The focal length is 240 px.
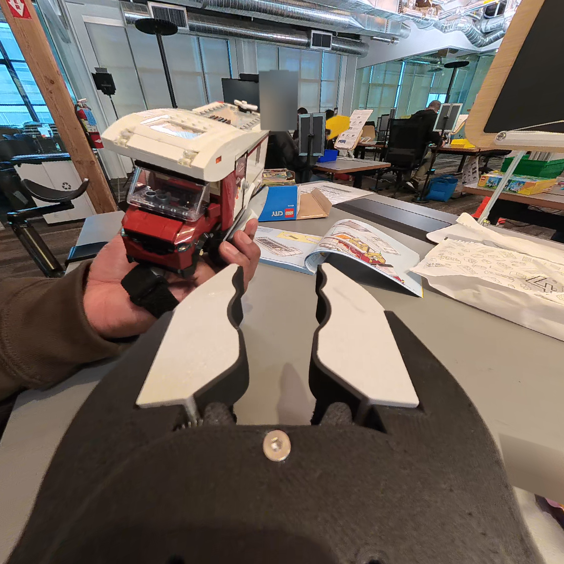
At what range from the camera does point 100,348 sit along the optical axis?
192mm

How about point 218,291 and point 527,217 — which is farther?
point 527,217

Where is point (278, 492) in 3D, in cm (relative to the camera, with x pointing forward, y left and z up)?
(4.3, 0.1, -3.9)

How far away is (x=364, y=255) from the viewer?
32.3 cm

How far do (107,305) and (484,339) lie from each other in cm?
34.9

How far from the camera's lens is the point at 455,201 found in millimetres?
3570

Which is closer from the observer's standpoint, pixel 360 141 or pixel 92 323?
pixel 92 323

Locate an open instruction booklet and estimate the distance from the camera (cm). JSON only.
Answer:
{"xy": [342, 244], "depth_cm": 33.4}

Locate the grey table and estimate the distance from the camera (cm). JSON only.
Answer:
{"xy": [457, 351], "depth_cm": 22.8}

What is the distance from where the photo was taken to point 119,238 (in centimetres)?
20.4

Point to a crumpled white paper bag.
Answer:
[495, 274]

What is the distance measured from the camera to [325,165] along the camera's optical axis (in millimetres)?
2447

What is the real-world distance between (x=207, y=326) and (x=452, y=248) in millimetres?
431

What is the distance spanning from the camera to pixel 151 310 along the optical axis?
178 mm

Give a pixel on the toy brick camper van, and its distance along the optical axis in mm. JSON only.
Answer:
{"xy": [184, 184], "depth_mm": 157}

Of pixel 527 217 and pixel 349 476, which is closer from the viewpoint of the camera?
pixel 349 476

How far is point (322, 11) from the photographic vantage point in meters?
4.574

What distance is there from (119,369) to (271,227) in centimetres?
46.7

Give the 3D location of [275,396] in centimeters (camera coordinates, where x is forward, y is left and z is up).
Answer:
(19.6, 0.5, -9.5)

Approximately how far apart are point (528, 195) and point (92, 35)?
24.948 ft

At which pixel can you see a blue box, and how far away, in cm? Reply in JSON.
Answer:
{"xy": [280, 204], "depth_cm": 52.0}

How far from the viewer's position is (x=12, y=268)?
7.091 ft
